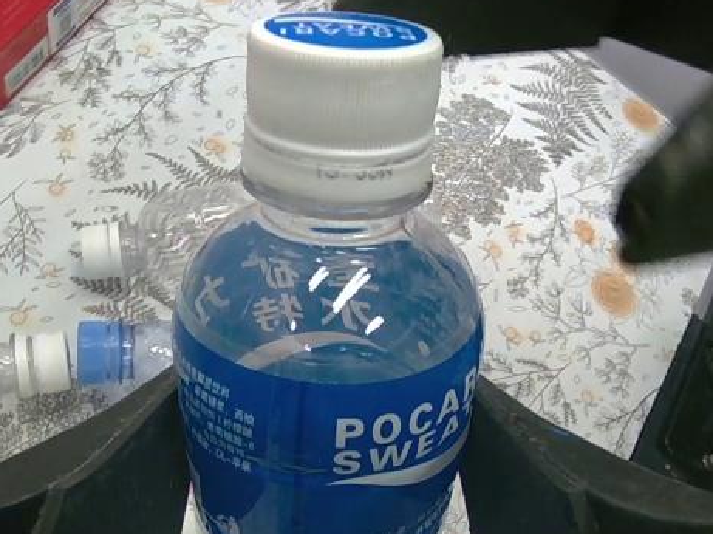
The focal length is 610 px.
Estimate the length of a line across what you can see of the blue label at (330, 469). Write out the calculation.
Physical span ~ 5.1 cm
Endpoints: (191, 467), (454, 471)
Apparent span = sqrt((454 - 191)**2 + (471 - 467)**2) = 263 px
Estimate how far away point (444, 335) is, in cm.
10.2
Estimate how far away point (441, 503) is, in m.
0.122
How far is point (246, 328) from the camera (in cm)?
9.8
